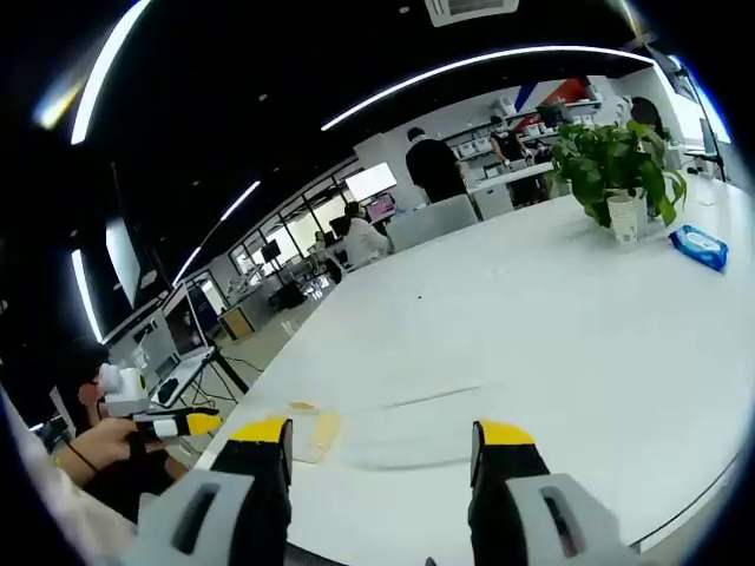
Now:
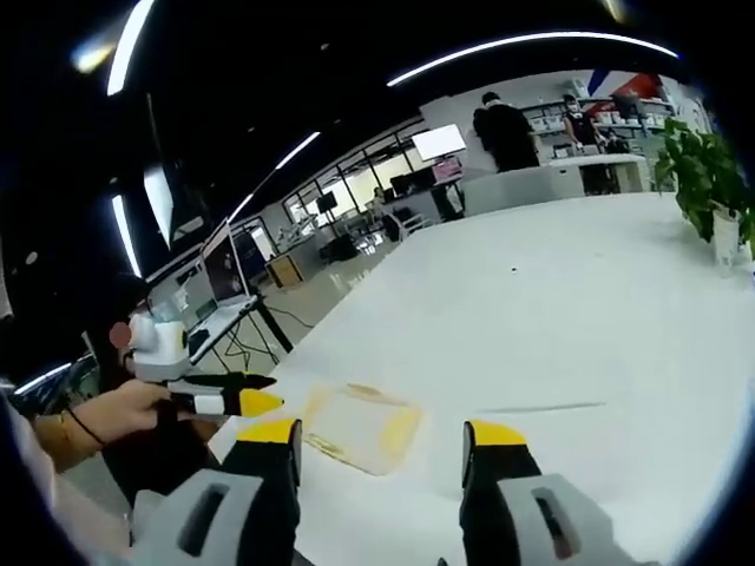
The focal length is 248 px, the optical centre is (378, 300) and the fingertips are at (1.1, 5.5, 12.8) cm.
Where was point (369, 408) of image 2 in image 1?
[304, 419]
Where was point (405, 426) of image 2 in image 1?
[330, 428]
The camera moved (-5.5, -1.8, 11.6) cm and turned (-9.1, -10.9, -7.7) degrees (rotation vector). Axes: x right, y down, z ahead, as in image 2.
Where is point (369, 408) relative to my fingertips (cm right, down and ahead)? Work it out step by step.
Same point in image 1: (304, 419)
Lens distortion: too large to triangulate
Estimated depth: about 32.3 cm
Right of the camera: about -1.2 cm
Down from the camera: about 15.1 cm
Offset = (right, down, depth) - fingertips = (-1.2, 15.1, 32.3) - (1.1, 5.5, 12.8) = (-2.3, 9.6, 19.5) cm
Between the fingers? no
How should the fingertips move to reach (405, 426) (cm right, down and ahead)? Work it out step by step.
Same point in image 1: (330, 428)
Lens distortion: noticeable, but triangulation still works here
Without the rotation = (330, 428) rotated by (9.1, 10.9, 7.7) degrees = (366, 376)
Shift in y = 376 - 426 = -50 px
Pixels from centre = 376 - 300 = 76 px
Depth = (focal length * move down - pixels from centre * move ahead) / shift = (248 * (-1.8) - 76 * 11.6) / (-50) = (-446.4 - 881.6) / (-50) = -1328 / (-50) = 26.6 cm
Right of the camera: about 3.1 cm
Down from the camera: about 14.9 cm
Offset = (right, down, depth) - fingertips = (3.1, 14.9, 26.6) - (1.1, 5.5, 12.8) = (2.0, 9.4, 13.8) cm
Between the fingers? no
